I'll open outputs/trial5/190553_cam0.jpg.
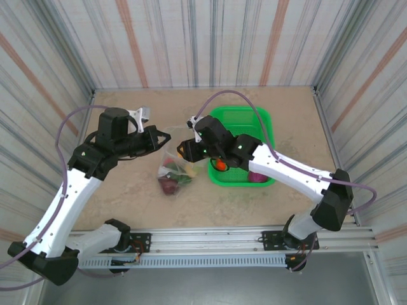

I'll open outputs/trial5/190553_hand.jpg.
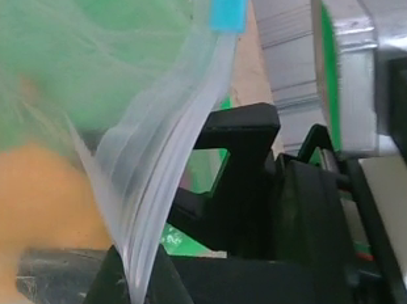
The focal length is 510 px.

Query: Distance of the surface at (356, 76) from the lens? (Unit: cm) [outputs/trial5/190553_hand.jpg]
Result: Approximately 13.1 centimeters.
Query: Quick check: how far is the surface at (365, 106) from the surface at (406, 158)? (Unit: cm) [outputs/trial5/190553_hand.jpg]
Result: Approximately 1.6 centimeters.
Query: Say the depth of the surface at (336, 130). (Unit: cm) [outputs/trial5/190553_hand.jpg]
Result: Approximately 14.5 centimeters.
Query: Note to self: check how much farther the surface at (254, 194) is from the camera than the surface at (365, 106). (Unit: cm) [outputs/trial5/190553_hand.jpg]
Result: Approximately 7.3 centimeters.
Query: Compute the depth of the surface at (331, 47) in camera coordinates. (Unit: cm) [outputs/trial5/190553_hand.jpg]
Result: Approximately 13.4 centimeters.
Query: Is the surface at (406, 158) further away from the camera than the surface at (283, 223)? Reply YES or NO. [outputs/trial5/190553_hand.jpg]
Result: NO.
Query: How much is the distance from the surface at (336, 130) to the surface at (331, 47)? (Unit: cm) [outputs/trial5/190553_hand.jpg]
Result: Approximately 2.3 centimeters.
